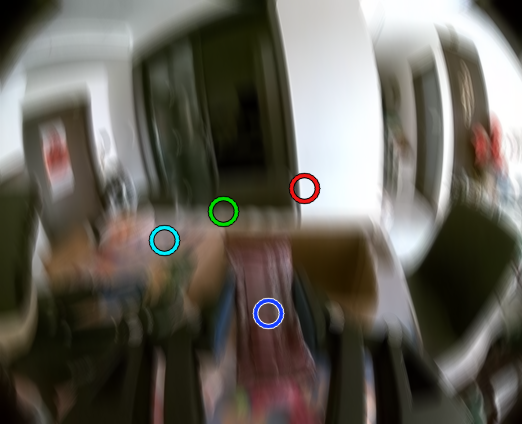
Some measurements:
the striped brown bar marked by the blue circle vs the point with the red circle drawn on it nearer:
The striped brown bar marked by the blue circle
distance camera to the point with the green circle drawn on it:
872 mm
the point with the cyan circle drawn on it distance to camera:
652 mm
